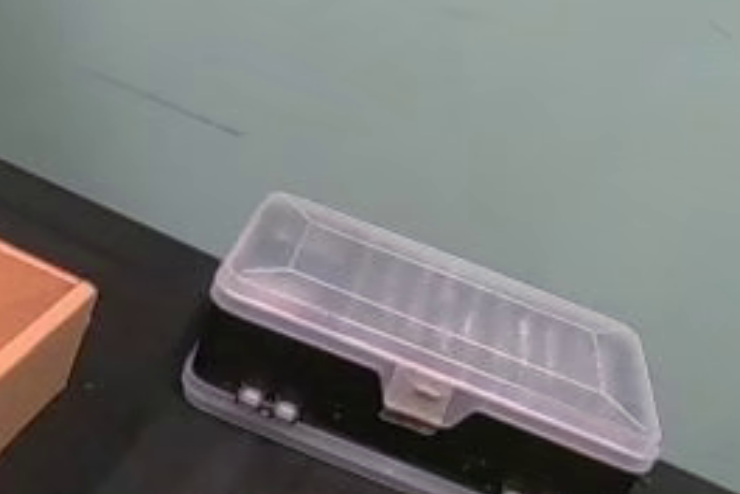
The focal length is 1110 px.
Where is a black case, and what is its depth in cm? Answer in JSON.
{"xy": [421, 366], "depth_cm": 36.0}
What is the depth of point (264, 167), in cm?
75.2
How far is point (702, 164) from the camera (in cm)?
65.3
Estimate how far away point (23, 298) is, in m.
0.358
